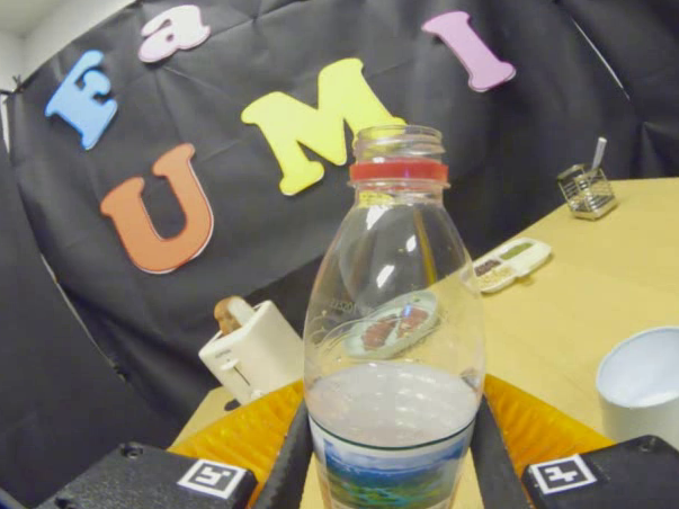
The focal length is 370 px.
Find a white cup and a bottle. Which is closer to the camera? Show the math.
White cup: pixel (670, 408), depth ≈ 13.1 cm
Bottle: pixel (394, 368), depth ≈ 9.8 cm
Comparison: 9.8 < 13.1
Closer: bottle
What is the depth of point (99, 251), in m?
0.76
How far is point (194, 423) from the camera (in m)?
0.60
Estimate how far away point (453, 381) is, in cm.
10.1
